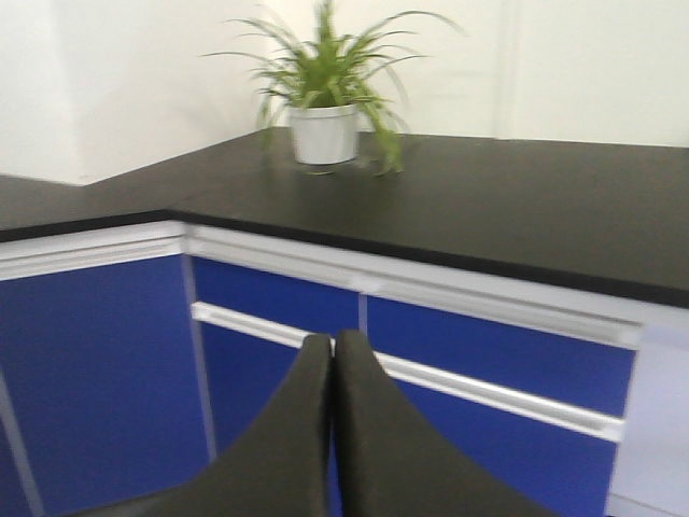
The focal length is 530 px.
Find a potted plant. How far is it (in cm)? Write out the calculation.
Location: (319, 78)
Opposite edges: (320, 163), (335, 32)
Size in the image = √((335 - 320)² + (163 - 32)²) = 132 px
Real size ≈ 29.7 cm
Depth = focal length × real size / size in the image = 530 × 29.7 / 132 = 119.2 cm
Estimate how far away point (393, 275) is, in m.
0.80
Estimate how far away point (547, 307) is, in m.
0.70
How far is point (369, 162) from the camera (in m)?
1.18
